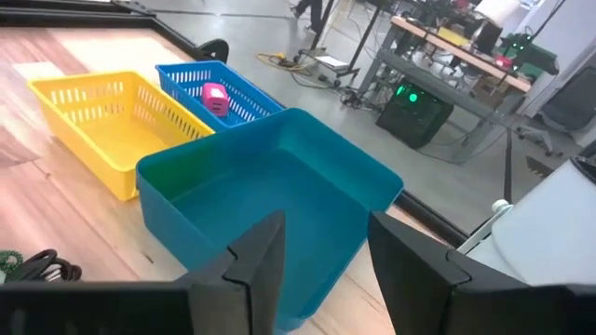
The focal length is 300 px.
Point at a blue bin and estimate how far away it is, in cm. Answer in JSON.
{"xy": [276, 164], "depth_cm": 42.6}
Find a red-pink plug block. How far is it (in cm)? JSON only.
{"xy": [214, 94], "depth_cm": 44.0}
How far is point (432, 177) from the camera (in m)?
2.490
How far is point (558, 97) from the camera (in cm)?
360.4
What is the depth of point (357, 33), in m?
3.351
